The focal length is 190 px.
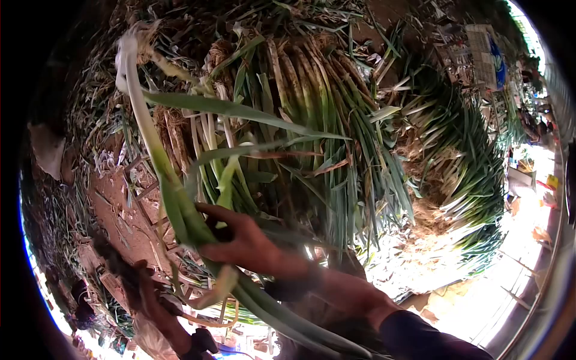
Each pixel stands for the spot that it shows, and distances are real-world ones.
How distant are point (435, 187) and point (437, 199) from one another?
0.268 feet

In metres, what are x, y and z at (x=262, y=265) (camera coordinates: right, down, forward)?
(-0.051, 0.110, 0.224)

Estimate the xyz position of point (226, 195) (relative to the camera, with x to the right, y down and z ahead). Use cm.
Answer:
(-16.3, 2.7, 37.9)

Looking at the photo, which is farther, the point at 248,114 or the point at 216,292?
the point at 248,114

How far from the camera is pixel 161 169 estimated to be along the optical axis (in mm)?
198

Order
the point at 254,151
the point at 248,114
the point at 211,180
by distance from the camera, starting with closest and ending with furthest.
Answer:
1. the point at 248,114
2. the point at 254,151
3. the point at 211,180

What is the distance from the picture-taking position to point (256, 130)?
24.07 inches

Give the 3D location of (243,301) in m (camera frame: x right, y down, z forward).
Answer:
(-0.079, 0.164, 0.207)

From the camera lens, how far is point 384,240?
4.271ft

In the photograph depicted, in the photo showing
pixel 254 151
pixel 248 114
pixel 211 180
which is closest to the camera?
pixel 248 114

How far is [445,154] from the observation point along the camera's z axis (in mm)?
1003

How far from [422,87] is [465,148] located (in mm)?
569

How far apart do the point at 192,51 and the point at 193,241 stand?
1.085 m

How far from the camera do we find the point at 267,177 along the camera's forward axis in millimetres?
623

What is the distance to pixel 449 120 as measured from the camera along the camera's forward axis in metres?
0.964

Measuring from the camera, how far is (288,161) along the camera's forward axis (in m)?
0.636

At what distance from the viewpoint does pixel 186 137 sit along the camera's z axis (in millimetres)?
640

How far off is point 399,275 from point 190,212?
1.858 metres

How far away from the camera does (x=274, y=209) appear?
65.0 cm

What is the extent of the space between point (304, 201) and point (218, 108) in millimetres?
443

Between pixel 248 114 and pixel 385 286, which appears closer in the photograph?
pixel 248 114

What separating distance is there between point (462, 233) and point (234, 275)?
1642 mm

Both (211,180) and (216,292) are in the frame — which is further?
(211,180)
